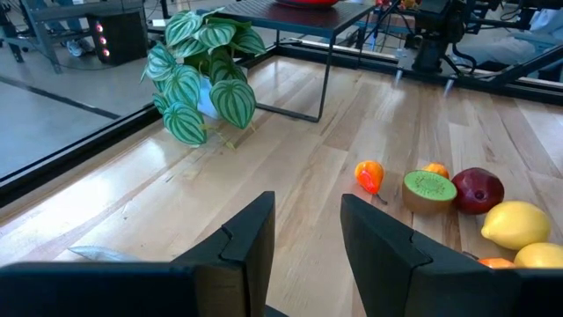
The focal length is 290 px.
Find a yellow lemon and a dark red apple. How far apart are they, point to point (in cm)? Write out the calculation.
Yellow lemon: at (514, 224), depth: about 24.7 cm
Dark red apple: at (477, 190), depth: about 27.8 cm
Offset in the image plane: about 2.8 cm
Depth offset = 27.8 - 24.7 = 3.1 cm
Total distance = sqrt(offset in the image plane^2 + depth offset^2) = sqrt(2.8^2 + 3.1^2) = 4.2 cm
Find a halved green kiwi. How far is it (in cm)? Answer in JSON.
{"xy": [427, 190], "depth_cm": 28.0}
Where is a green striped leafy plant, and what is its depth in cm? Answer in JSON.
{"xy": [197, 75], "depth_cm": 34.6}
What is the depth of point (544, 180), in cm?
36.0
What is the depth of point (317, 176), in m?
0.339
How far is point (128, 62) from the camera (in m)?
3.264
